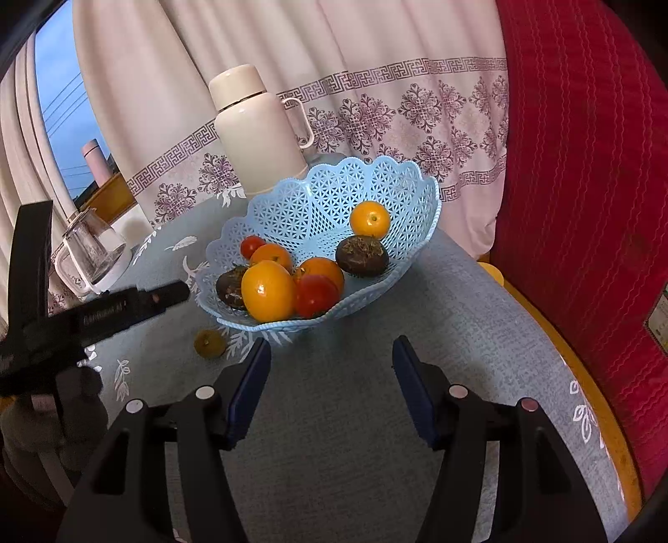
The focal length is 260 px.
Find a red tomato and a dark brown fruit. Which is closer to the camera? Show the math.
Red tomato: pixel (316, 291), depth ≈ 15.5 cm
Dark brown fruit: pixel (360, 255), depth ≈ 19.0 cm
Depths: 15.5 < 19.0
Closer: red tomato
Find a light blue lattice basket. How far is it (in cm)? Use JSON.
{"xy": [304, 215], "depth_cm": 29.0}
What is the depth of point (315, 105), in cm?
57.4
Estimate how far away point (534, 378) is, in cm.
10.2
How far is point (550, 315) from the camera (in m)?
0.721
